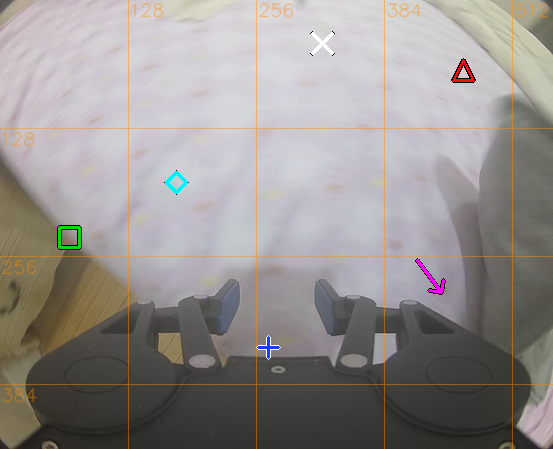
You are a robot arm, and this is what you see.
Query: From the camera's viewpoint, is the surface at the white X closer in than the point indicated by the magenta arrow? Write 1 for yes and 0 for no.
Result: 0
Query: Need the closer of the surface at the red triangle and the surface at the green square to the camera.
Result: the surface at the green square
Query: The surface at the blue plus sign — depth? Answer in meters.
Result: 0.186 metres
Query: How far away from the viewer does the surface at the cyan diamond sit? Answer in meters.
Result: 0.197 metres
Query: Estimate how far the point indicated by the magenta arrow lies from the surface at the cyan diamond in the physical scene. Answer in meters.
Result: 0.272 metres
